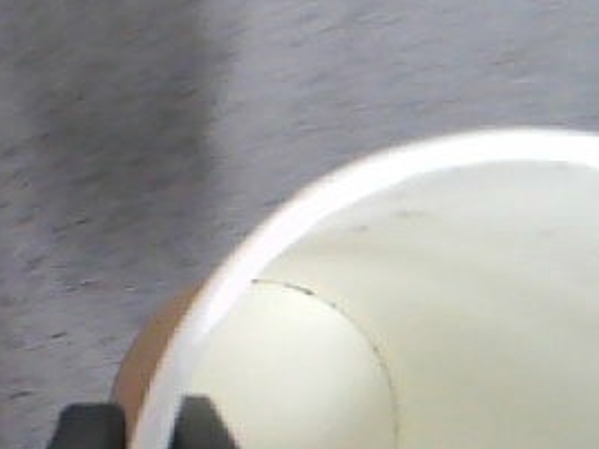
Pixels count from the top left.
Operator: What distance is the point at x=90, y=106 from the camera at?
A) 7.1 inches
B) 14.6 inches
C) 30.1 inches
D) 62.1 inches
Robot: B) 14.6 inches
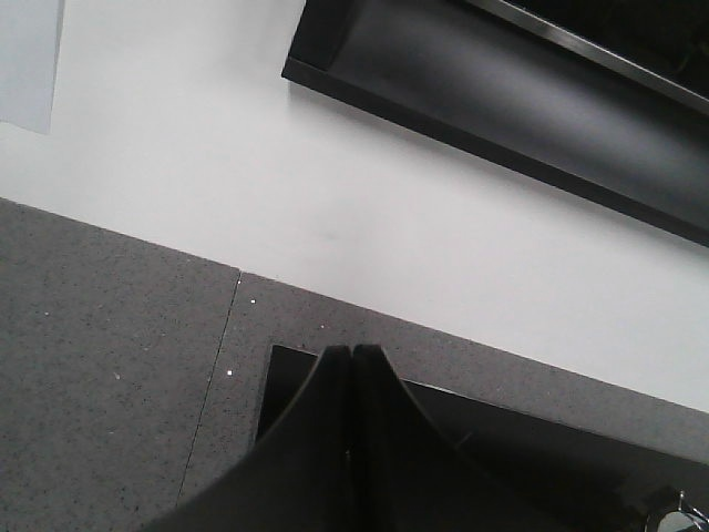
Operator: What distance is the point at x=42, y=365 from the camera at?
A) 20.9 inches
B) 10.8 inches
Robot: A) 20.9 inches
